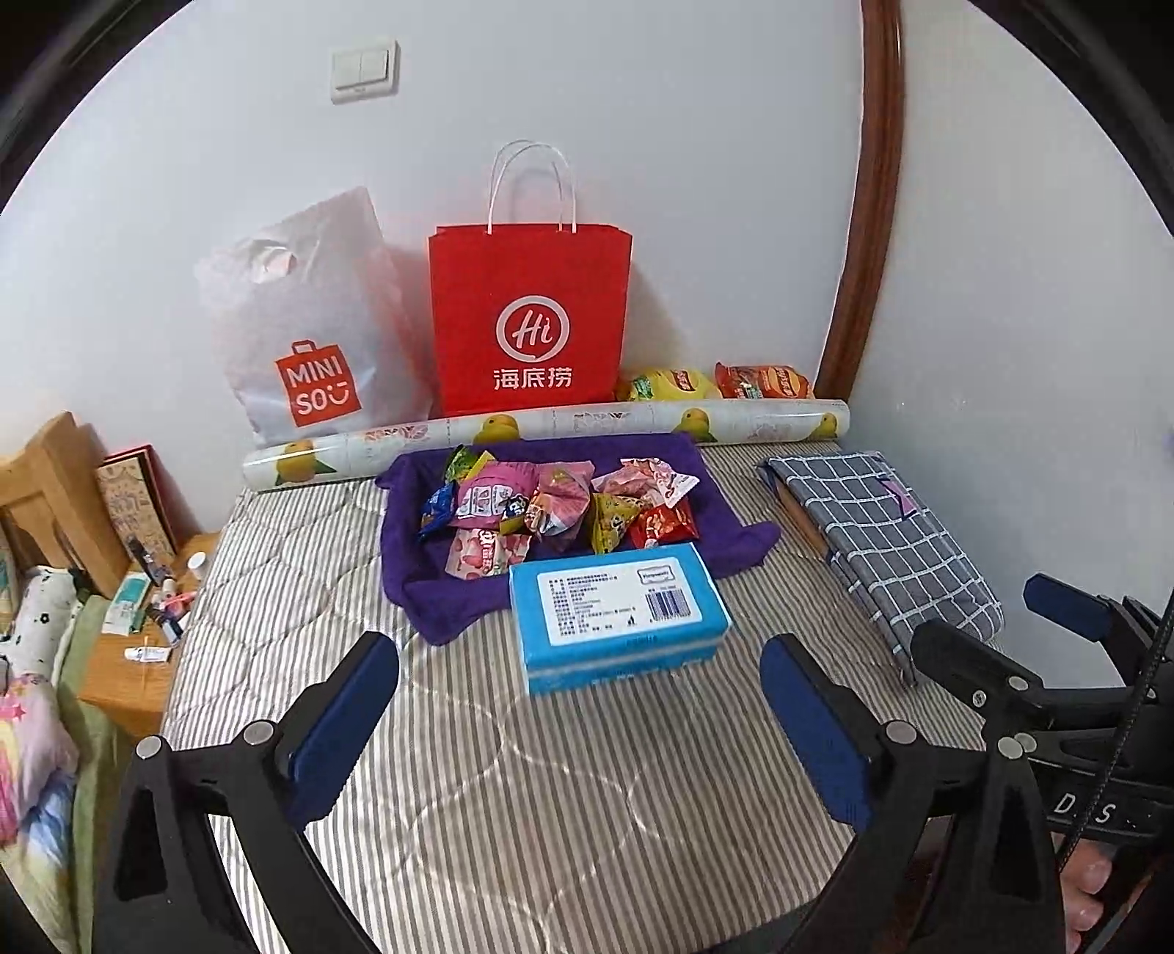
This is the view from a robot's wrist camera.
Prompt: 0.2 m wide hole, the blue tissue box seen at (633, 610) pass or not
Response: yes

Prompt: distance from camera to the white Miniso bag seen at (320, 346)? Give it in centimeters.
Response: roughly 40.6 cm

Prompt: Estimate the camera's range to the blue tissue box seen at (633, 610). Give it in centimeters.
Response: roughly 32.0 cm

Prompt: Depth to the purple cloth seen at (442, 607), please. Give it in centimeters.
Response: roughly 34.7 cm

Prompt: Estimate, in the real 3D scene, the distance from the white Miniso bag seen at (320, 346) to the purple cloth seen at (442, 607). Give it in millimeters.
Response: roughly 312 mm

